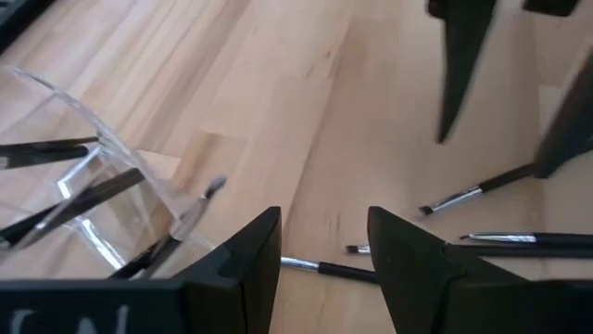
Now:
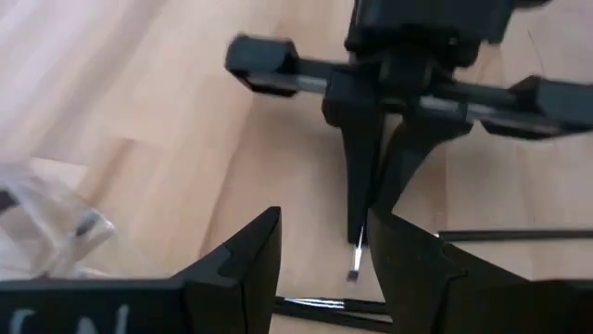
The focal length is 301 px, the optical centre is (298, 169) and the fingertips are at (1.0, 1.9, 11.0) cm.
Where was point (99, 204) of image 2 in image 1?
[191, 189]
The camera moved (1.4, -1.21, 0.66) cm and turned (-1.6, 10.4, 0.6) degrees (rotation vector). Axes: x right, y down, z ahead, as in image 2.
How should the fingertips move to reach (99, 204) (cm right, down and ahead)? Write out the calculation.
In image 1: (191, 189)
Lens distortion: small, but the point shifts too little to triangulate reliably
Depth by eye ≈ 19.0 cm
Right of the camera = (x − centre x) × depth / focal length = (99 − 298) × 19.0 / 301 = -12.6 cm
Down from the camera = (y − centre y) × depth / focal length = (204 − 169) × 19.0 / 301 = 2.2 cm
From the fingertips = (right, down, depth) − fingertips = (-12.6, 2.2, 19.0) − (1.0, 1.9, 11.0) = (-13.6, 0.3, 8.0) cm
Would the fingertips close on that exact spot? no
